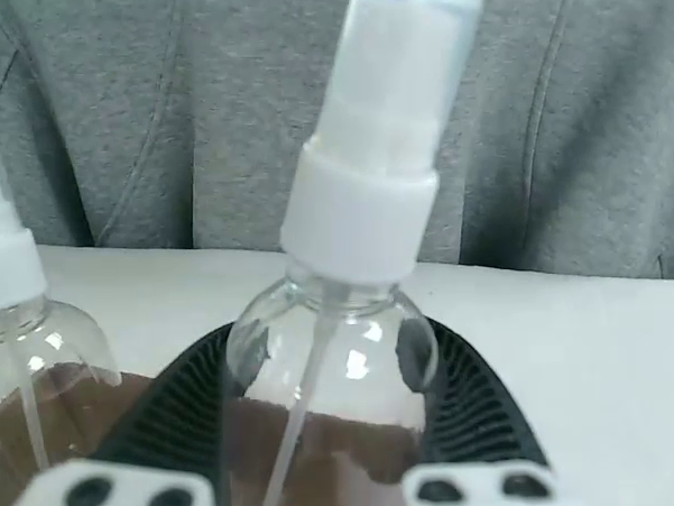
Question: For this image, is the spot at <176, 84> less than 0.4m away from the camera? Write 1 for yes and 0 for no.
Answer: 1

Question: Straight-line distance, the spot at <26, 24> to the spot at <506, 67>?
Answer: 314mm

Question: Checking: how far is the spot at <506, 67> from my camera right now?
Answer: 296mm or so.

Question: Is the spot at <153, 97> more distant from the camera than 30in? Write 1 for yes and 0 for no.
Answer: 0

